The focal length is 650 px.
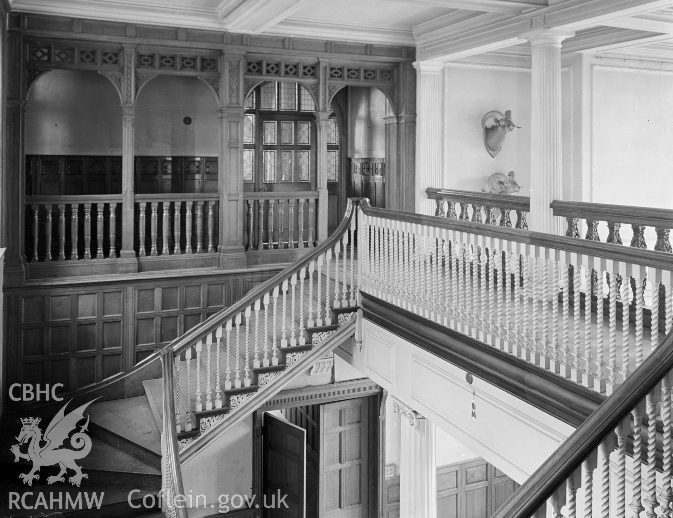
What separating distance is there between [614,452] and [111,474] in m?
4.72

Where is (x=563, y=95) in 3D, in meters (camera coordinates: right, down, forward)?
(3.15, -2.28, 9.07)

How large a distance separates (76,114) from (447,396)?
6444 mm

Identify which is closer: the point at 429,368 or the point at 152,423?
the point at 429,368

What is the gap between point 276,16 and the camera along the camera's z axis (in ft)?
23.0

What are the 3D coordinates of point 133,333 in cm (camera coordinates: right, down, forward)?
(-244, 89, 785)

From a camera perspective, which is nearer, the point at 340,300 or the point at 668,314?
the point at 668,314

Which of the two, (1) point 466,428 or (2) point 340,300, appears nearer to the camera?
(1) point 466,428

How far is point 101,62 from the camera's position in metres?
7.53

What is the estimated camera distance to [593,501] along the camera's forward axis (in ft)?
13.3

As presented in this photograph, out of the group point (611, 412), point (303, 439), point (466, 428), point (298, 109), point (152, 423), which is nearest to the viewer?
point (611, 412)

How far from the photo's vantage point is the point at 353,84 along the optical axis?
8.86 m

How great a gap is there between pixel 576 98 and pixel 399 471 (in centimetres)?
583

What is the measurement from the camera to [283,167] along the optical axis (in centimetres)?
1035

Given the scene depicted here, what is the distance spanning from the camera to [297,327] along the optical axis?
695 centimetres

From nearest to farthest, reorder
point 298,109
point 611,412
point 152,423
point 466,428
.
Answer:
point 611,412 < point 466,428 < point 152,423 < point 298,109

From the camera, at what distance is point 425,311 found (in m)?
5.87

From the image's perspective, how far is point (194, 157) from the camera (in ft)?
32.0

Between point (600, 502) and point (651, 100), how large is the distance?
23.8 feet

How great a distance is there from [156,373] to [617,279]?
5.26 meters

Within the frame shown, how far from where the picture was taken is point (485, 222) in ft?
26.0

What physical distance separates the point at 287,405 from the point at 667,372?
643 cm

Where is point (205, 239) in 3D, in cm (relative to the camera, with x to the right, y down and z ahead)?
(-179, -27, 892)
